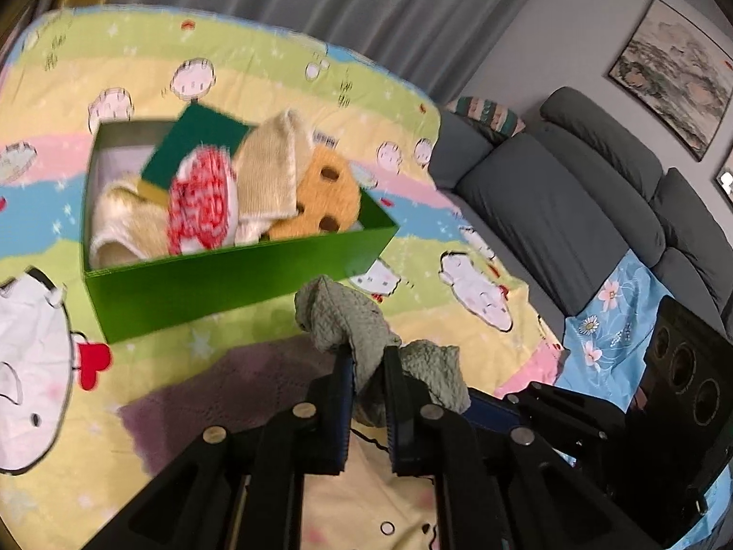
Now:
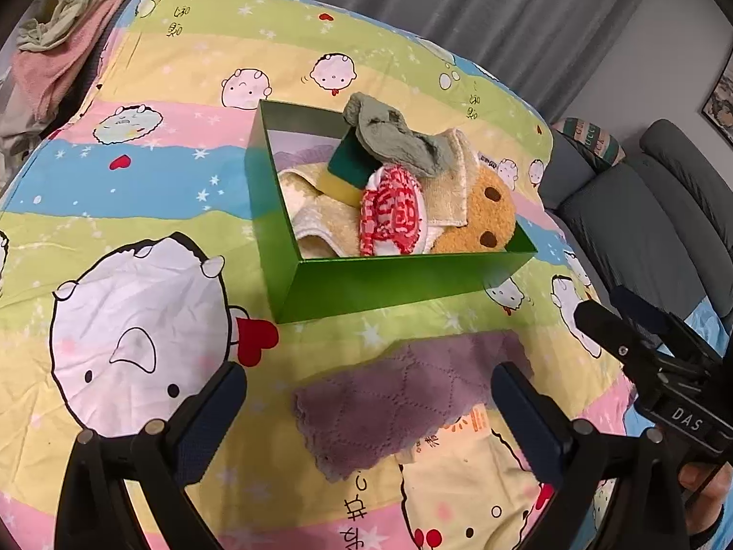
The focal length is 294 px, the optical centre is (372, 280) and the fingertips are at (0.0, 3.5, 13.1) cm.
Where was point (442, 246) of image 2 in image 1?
[273, 239]
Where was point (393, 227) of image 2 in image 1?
[199, 223]
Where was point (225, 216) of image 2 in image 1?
[71, 244]
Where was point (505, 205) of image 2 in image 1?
[344, 183]
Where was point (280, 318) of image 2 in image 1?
[107, 338]
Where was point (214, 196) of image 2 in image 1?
[66, 225]
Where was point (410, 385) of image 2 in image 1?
[226, 397]
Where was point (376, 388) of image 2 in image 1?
[194, 402]
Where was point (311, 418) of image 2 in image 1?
[139, 439]
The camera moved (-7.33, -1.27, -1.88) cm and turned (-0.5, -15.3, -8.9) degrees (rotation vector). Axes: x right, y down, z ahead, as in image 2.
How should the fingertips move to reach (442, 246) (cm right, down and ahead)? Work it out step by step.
In image 1: (273, 239)
Lens distortion: small
With the camera's turn undone = (273, 239) rotated by (0.5, 15.3, 8.9) degrees = (362, 230)
Shift in x = 362 - 442 = -80 px
Pixels from centre = 362 - 372 = -10 px
Depth = (focal length * move right - pixels from centre * move ahead) / shift = (294 * (-7.33) - (-10) * (-1.88)) / (-80) = (-2155.02 - 18.8) / (-80) = -2173.82 / (-80) = 27.2 cm
Right of the camera ≈ 6.7 cm
Down from the camera ≈ -3.2 cm
From the fingertips = (right, down, depth) - fingertips = (6.7, -3.2, 27.2) - (0.0, 3.5, 13.1) = (6.7, -6.7, 14.1) cm
Between the fingers? no
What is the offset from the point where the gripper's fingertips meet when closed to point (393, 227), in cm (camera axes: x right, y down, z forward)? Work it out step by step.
In image 1: (199, 223)
Lens distortion: too large to triangulate
Depth ≈ 18.3 cm
Right of the camera = (x - centre x) * depth / focal length = (393 - 372) * 18.3 / 294 = 1.3 cm
Down from the camera = (y - centre y) * depth / focal length = (227 - 280) * 18.3 / 294 = -3.3 cm
From the fingertips = (right, down, depth) - fingertips = (1.3, -3.3, 18.3) - (0.0, 3.5, 13.1) = (1.3, -6.8, 5.2) cm
Between the fingers? no
